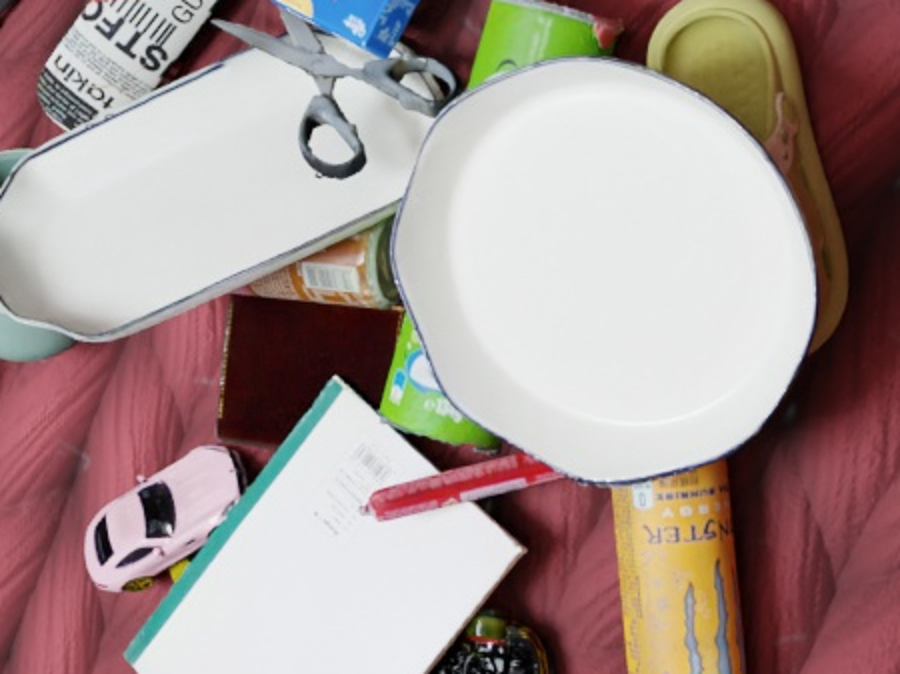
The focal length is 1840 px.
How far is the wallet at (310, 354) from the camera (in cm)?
104.9
